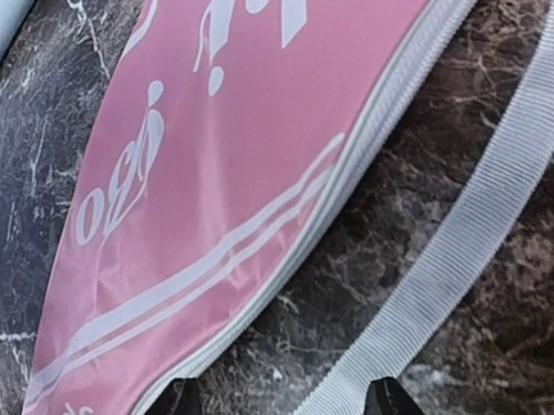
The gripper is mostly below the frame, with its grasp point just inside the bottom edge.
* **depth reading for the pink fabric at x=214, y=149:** 156 millimeters
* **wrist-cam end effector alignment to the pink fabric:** left 25 millimeters and up 28 millimeters
